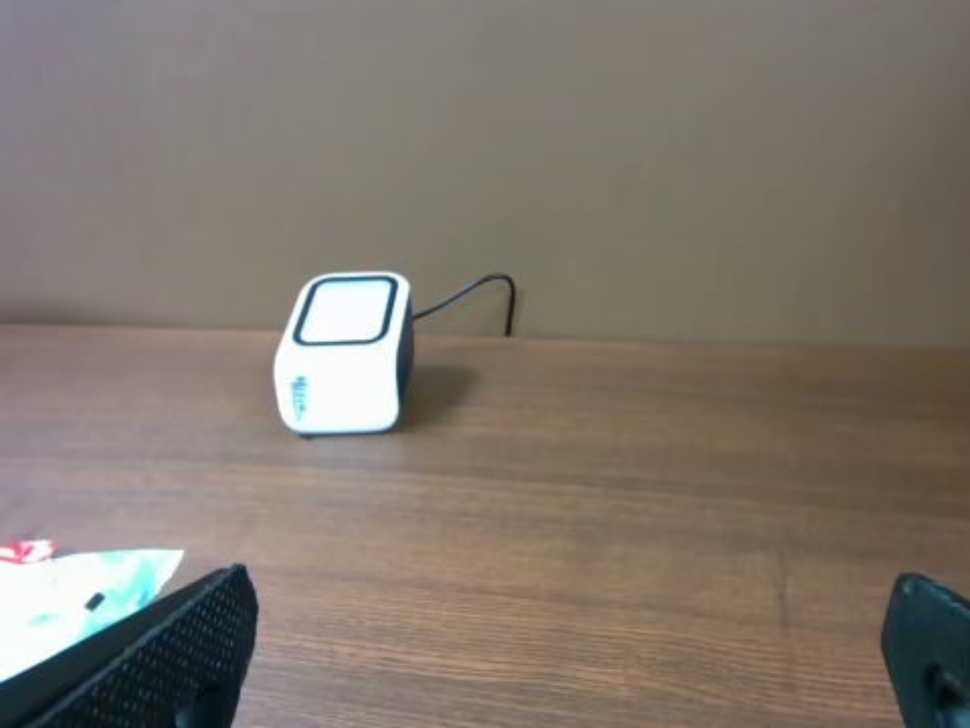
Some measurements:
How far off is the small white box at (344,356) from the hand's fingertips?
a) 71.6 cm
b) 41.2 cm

b)

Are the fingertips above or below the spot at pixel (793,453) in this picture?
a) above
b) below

b)

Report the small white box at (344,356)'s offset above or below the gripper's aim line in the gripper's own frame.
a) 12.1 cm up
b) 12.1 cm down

b)

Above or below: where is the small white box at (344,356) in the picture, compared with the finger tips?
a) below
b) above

b)

